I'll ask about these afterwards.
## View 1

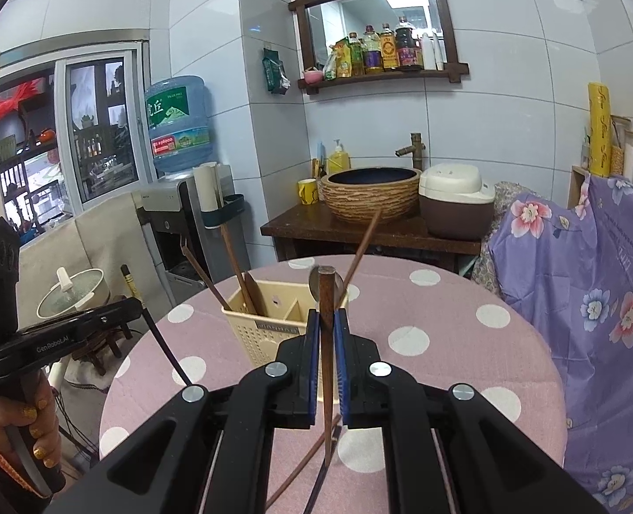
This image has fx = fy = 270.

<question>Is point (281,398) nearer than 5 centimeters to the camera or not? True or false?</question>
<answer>False.</answer>
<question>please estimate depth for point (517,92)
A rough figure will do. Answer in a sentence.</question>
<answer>Relative to the camera, point (517,92) sits at a depth of 71 centimeters.</answer>
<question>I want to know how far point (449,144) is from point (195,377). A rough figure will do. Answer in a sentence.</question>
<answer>The direct distance between point (449,144) and point (195,377) works out to 118 centimeters.</answer>
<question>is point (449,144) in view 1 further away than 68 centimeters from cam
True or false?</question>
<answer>True.</answer>
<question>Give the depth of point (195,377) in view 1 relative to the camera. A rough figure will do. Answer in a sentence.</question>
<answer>Point (195,377) in view 1 lies at roughly 39 centimeters from the camera.</answer>
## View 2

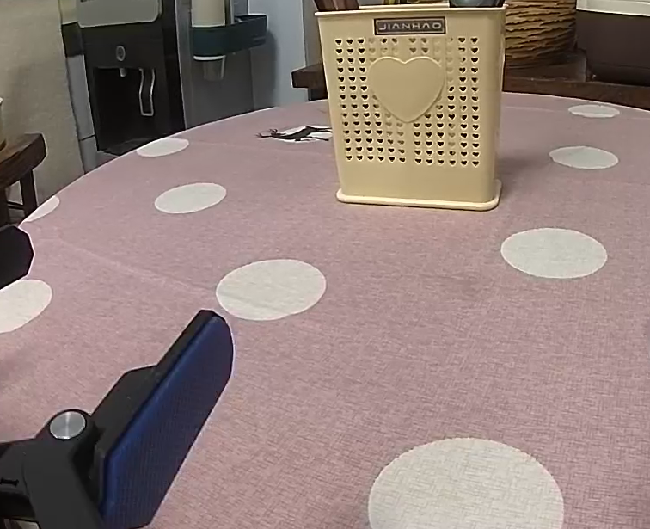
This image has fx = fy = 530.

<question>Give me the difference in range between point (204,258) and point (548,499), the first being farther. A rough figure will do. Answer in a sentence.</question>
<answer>Compared with point (548,499), point (204,258) is farther from the lens by 20 centimeters.</answer>
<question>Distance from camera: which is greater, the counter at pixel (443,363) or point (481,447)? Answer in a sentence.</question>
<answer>Comparing how far the counter at pixel (443,363) and point (481,447) are from the camera, the farther is the counter at pixel (443,363).</answer>
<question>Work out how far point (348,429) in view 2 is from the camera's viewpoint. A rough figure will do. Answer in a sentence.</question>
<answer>Point (348,429) in view 2 is at a depth of 22 centimeters.</answer>
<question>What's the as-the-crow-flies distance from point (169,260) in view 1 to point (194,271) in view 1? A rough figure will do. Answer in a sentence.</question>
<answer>The real-world distance between point (169,260) in view 1 and point (194,271) in view 1 is approximately 16 centimeters.</answer>
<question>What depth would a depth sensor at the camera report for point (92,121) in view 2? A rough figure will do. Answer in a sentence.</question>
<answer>Point (92,121) in view 2 lies at roughly 120 centimeters from the camera.</answer>
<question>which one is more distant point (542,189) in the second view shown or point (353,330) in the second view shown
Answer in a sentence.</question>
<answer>Of the pair point (542,189) in the second view shown and point (353,330) in the second view shown, the one farther out is point (542,189) in the second view shown.</answer>
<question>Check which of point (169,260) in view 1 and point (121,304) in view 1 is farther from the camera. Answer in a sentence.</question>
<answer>Of the two, point (169,260) in view 1 and point (121,304) in view 1, the farther is point (169,260) in view 1.</answer>
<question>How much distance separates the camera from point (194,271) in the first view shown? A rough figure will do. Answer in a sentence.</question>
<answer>Measured from the camera, point (194,271) in the first view shown is 108 centimeters away.</answer>
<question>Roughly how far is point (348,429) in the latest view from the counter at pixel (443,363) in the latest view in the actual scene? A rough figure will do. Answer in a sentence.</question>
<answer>Between point (348,429) in the latest view and the counter at pixel (443,363) in the latest view, the distance is 6 centimeters.</answer>
